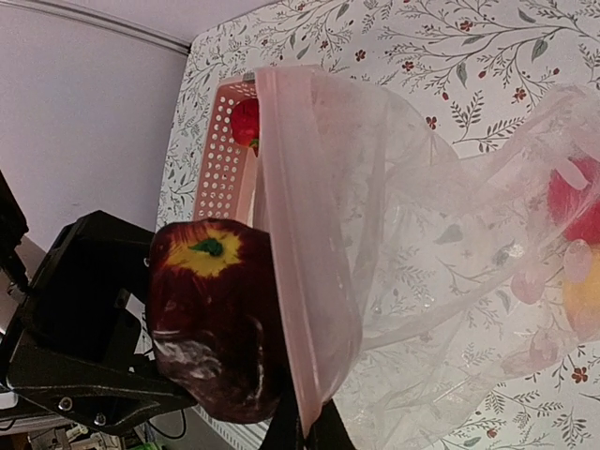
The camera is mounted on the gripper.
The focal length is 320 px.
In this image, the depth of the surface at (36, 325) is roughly 10.2 centimetres.
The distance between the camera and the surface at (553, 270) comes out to 22.7 centimetres.
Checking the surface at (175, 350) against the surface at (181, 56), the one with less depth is the surface at (175, 350).
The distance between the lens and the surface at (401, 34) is 34.3 centimetres.
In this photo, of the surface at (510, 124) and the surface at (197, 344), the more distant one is the surface at (510, 124).
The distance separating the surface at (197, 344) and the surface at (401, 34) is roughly 40.6 centimetres.
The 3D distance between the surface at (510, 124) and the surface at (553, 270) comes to 15.0 centimetres.
